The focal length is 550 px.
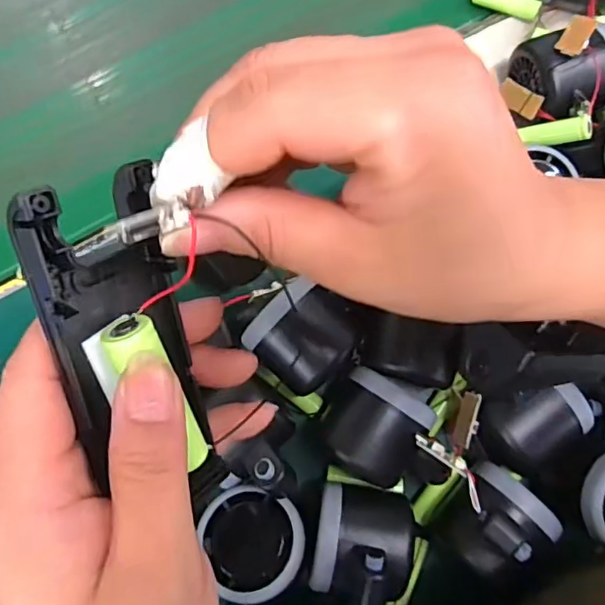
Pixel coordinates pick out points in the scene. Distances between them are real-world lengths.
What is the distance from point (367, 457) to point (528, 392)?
3.92 inches

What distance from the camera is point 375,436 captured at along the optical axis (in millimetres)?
311

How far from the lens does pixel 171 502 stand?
0.138 m

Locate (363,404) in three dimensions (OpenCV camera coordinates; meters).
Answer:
(0.035, 0.058, 0.321)

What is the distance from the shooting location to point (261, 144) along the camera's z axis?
114 mm

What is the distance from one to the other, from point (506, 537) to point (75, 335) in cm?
23.9

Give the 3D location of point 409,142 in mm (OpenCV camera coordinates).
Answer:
(22, -32, 109)

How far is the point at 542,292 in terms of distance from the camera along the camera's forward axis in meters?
0.148

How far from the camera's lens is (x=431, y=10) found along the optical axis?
405 millimetres

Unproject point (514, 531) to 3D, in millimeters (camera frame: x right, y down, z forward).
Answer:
(108, 116, 285)

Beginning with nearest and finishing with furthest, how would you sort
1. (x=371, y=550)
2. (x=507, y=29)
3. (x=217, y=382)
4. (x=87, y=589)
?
1. (x=87, y=589)
2. (x=217, y=382)
3. (x=371, y=550)
4. (x=507, y=29)

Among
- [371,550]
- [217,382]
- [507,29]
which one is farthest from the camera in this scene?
[507,29]

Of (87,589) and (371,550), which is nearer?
(87,589)

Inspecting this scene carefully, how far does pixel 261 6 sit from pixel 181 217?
363 mm

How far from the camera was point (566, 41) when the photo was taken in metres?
0.325

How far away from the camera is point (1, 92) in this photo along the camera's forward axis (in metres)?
0.416

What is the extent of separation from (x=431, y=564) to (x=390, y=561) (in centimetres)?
6.4

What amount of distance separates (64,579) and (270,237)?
0.091m

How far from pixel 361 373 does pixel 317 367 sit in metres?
0.027

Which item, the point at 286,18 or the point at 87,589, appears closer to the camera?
the point at 87,589

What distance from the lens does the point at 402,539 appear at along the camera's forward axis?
0.304m

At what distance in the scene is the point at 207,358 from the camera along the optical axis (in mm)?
180
